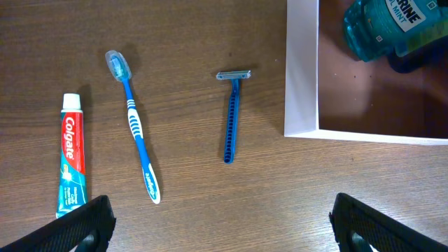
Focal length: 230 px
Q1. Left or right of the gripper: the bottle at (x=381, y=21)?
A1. Easy: right.

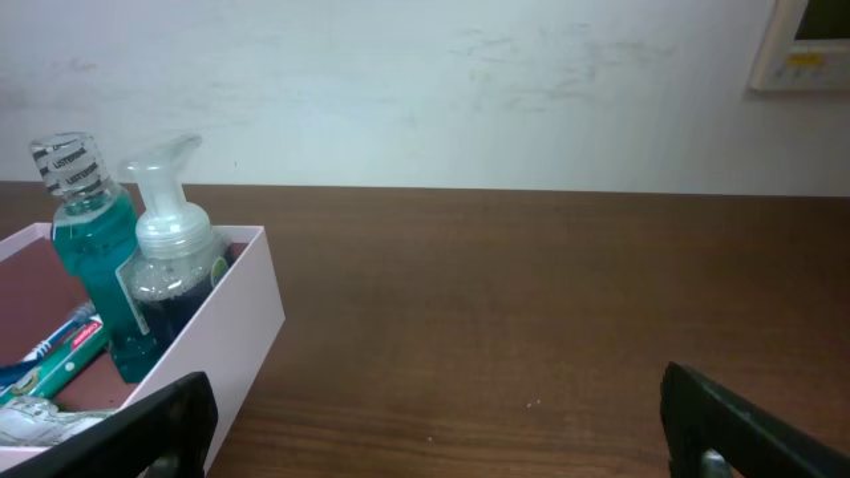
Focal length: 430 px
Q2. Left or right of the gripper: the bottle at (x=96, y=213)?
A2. Easy: left.

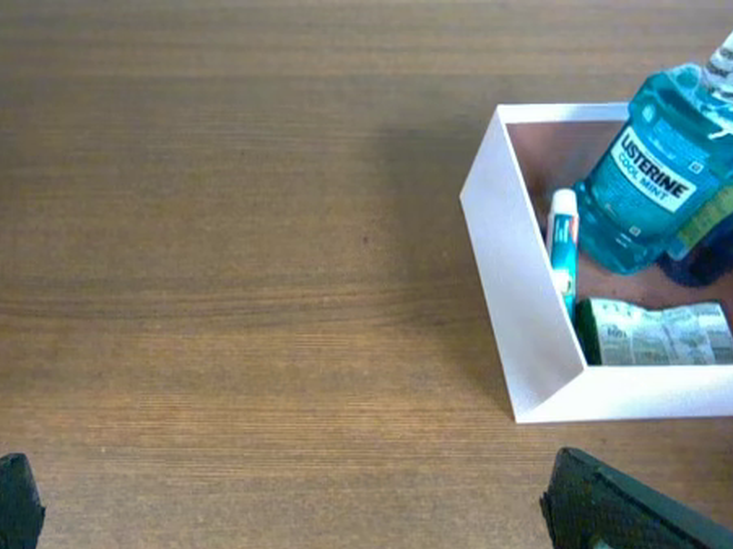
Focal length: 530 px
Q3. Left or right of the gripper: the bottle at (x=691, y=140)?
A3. Easy: right.

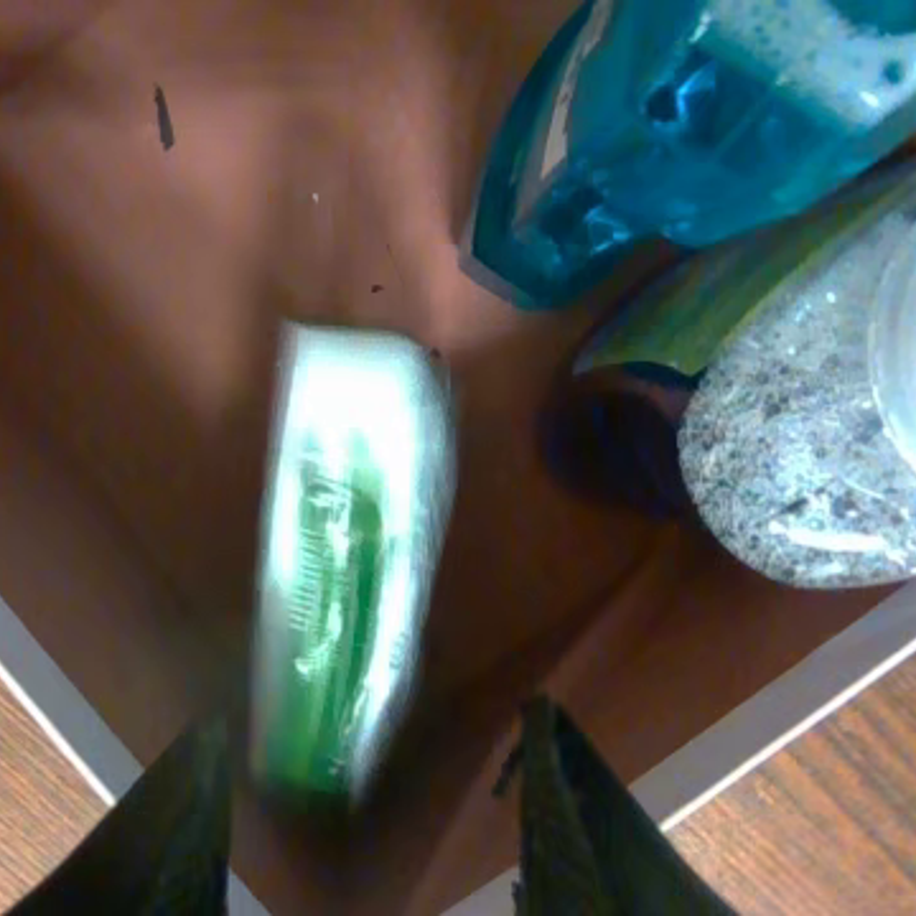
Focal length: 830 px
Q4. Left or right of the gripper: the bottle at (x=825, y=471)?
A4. Easy: right.

